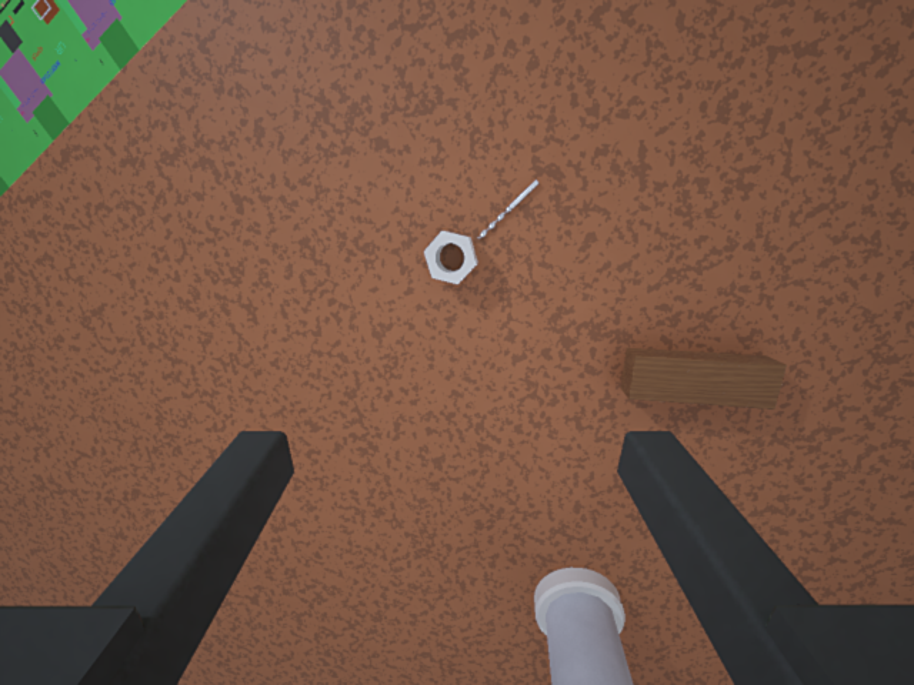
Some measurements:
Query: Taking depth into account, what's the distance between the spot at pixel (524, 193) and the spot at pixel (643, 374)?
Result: approx. 18 cm
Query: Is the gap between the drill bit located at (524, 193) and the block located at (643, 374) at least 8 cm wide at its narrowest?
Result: yes
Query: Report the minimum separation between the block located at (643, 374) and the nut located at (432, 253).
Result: approx. 15 cm
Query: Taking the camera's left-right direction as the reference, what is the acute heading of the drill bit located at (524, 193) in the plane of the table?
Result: approx. 43°
